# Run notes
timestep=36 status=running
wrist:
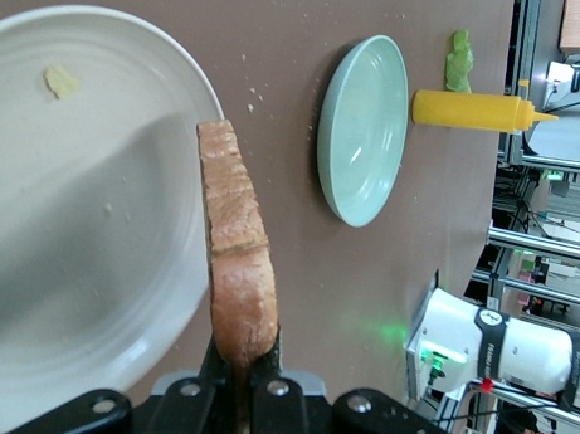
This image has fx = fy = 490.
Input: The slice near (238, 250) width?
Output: 1.7 cm
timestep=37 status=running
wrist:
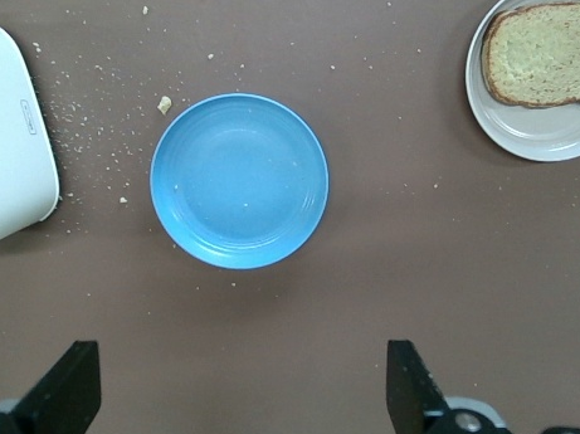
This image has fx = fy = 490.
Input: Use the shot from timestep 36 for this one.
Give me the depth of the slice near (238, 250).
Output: 13.6 cm
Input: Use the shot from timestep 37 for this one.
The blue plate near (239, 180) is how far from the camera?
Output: 56.1 cm
